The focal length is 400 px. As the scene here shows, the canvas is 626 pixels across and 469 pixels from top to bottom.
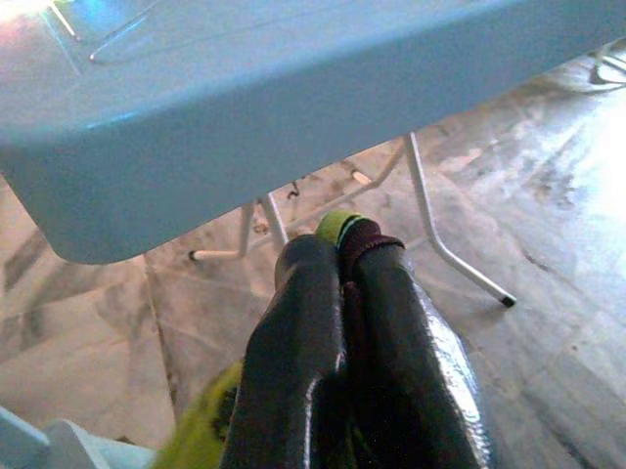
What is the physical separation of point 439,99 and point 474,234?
971 mm

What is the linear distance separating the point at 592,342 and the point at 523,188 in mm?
490

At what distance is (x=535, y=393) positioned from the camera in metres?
0.769

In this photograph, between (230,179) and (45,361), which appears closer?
(230,179)

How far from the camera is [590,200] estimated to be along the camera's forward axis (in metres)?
1.110

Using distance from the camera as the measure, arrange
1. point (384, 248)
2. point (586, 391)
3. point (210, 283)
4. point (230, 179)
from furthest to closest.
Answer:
1. point (210, 283)
2. point (586, 391)
3. point (230, 179)
4. point (384, 248)

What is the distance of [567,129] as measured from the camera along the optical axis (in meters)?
1.352

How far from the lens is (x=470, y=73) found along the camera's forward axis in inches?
5.98

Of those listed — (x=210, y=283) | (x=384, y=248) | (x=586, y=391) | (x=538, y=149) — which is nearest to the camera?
(x=384, y=248)

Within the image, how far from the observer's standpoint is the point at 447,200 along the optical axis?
1.138m

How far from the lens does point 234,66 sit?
0.350 ft

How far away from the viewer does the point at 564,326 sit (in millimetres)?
855

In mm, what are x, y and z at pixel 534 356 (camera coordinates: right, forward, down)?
(452, 816, 253)

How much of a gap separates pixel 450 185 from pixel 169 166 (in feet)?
3.850

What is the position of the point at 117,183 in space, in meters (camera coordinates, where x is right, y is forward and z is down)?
(-0.050, 0.099, -0.013)

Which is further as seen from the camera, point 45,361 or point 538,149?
point 538,149

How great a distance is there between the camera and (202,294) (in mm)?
959

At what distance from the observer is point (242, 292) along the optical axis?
95.6 centimetres

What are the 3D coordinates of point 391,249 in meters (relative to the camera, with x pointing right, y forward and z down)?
(0.017, 0.090, 0.004)

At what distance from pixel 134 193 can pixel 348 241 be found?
0.057m

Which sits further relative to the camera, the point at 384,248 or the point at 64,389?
the point at 64,389

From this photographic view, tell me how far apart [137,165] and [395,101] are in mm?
86

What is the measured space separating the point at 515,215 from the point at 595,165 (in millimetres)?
377
